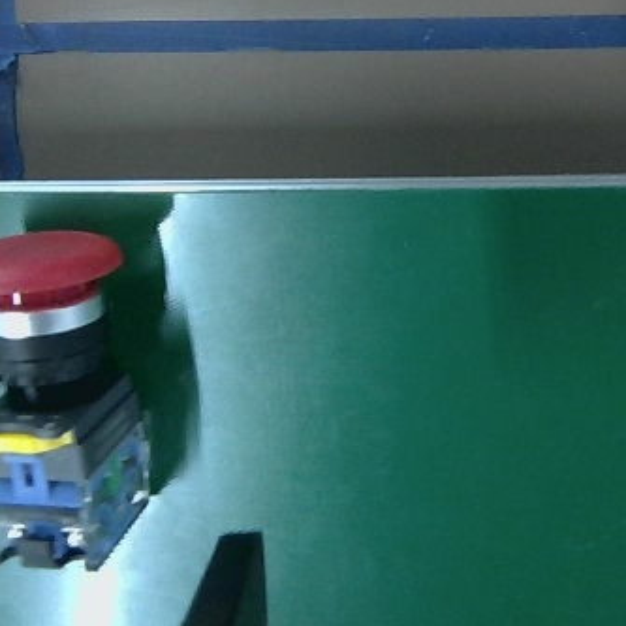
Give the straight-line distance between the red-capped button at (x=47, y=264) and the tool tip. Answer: 4.7 inches
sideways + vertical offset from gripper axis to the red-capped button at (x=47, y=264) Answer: left by 3.7 inches; up by 1.9 inches
